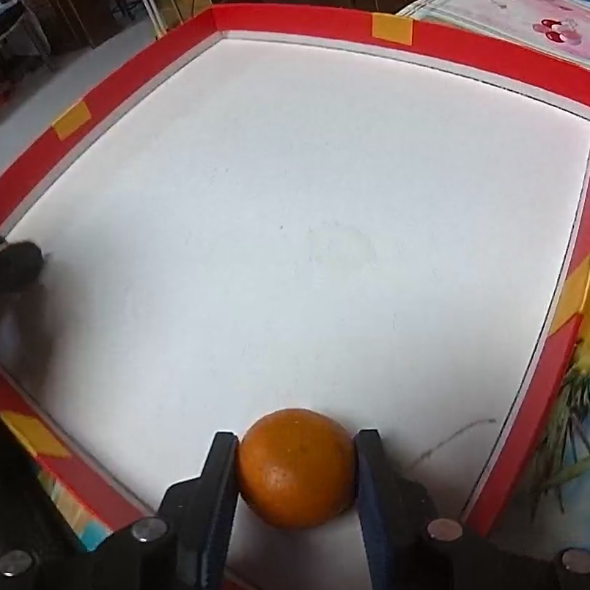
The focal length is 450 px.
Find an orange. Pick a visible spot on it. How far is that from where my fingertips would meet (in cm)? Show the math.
Where the fingertips would meet: at (296, 457), depth ≈ 12.9 cm
Orange: at (296, 457), depth ≈ 10.3 cm
Ahead = object depth − fingertip depth = 10.3 − 12.9 = -2.6 cm
Right of the fingertips ≈ 0.0 cm
Down from the fingertips ≈ -0.7 cm
Distance = √(ahead² + right² + down²) = √((-2.6)² + 0.0² + (-0.7)²) = 2.7 cm
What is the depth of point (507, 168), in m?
0.17
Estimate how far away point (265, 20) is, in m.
0.23
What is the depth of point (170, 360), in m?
0.15
